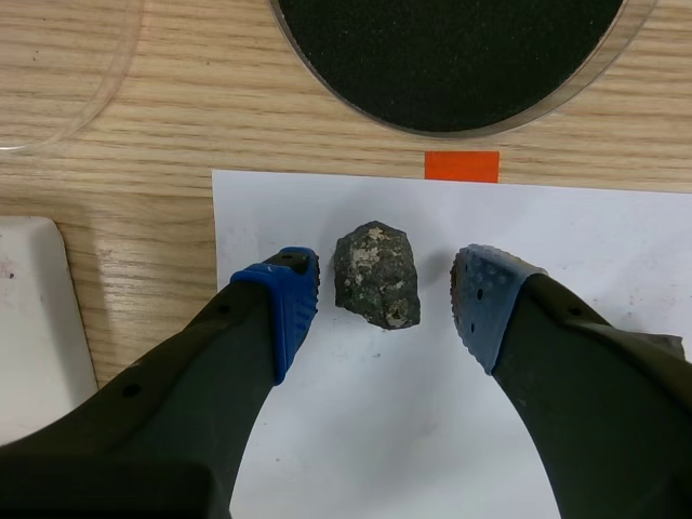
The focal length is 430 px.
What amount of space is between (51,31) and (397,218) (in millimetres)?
99

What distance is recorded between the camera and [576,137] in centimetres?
11.1

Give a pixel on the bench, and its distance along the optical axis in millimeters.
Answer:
(131, 162), 114 millimeters

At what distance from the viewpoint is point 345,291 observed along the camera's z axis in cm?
11.1

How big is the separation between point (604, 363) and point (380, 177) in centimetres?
6.8

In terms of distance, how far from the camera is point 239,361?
3.79 inches

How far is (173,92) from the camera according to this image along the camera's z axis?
0.108 m

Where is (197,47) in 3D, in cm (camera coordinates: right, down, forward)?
(-3.8, -5.5, 10.5)

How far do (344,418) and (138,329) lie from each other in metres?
0.072

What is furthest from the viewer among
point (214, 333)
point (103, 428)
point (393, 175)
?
point (393, 175)

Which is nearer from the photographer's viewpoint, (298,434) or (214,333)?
(214,333)

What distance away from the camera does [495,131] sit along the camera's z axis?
11.0cm

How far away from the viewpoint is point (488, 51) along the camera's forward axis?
4.02 inches

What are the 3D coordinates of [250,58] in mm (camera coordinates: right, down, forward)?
(-25, -52, 105)

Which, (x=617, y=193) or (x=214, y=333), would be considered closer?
(x=214, y=333)

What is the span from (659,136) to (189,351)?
12.7 cm

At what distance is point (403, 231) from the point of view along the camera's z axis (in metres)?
0.115

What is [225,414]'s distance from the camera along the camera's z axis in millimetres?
92
